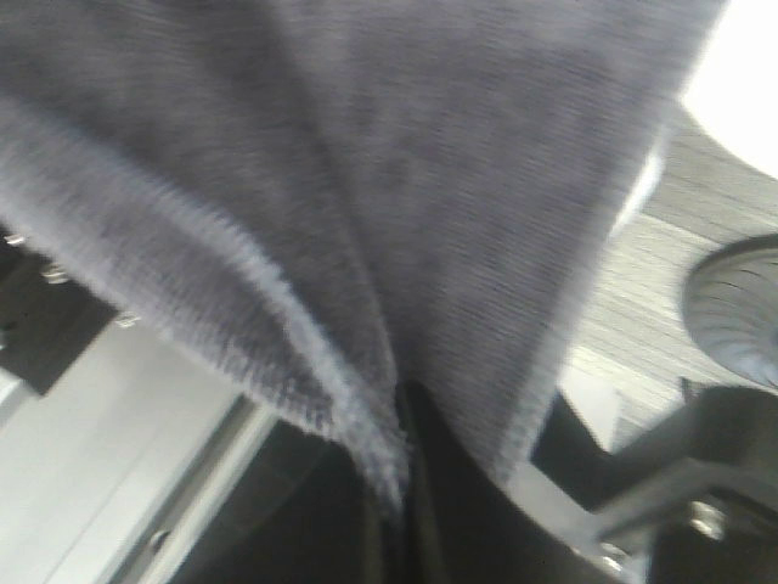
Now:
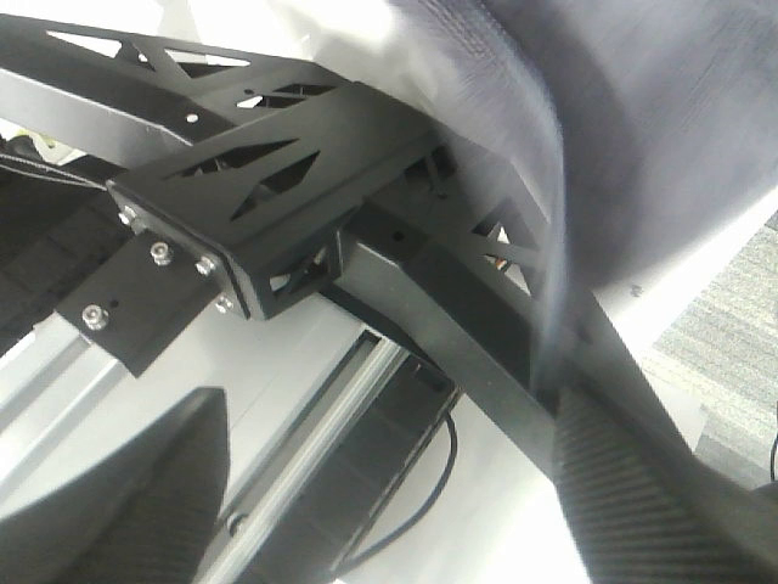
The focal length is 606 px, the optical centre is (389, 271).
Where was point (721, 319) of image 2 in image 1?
[624, 306]
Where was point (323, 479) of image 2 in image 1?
[243, 488]
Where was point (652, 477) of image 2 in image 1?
on the gripper
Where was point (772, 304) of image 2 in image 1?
[665, 288]
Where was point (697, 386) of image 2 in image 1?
[609, 372]
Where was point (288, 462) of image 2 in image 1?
[205, 475]
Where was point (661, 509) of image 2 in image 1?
on the gripper
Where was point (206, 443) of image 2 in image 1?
on the gripper
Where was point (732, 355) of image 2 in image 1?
[637, 340]
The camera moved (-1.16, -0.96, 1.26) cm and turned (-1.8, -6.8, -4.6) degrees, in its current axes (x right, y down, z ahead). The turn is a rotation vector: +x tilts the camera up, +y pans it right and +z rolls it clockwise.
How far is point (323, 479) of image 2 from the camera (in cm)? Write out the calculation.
Match in image 1: (243, 488)
Lens distortion: small
Corrected for the turn = (243, 488) rotated by (1.8, 6.8, 4.6) degrees = (303, 453)
Shift in y = 453 - 479 = -26 px
Pixels from centre = 453 - 271 = 182 px
Depth = (focal length * move down - pixels from centre * move ahead) / shift = (606 * (-0.96) - 182 * 1.26) / (-26) = (-581.76 - 229.32) / (-26) = -811.08 / (-26) = 31.2 cm
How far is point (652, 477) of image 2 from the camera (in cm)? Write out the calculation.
Match in image 1: it moves with the camera, so can't triangulate
Estimated depth: about 8.4 cm
